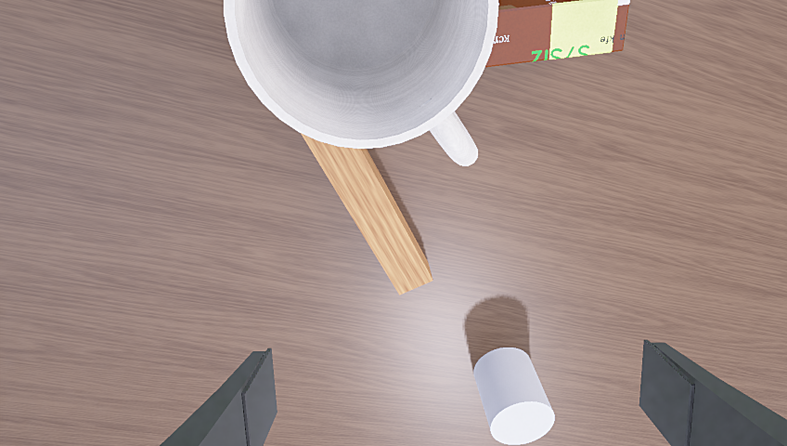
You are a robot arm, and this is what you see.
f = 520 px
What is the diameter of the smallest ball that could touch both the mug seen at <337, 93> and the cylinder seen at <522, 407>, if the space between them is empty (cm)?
18
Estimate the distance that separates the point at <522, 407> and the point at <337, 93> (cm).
23
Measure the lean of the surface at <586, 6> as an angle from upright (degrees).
88
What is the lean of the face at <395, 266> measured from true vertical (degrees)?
90
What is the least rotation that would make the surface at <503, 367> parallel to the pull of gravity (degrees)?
0
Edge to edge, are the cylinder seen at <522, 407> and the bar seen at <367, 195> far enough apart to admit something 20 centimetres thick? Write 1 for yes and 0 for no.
0
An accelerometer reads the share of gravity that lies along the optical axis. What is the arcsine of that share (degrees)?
58
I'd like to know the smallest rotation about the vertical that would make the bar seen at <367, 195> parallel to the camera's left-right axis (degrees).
65
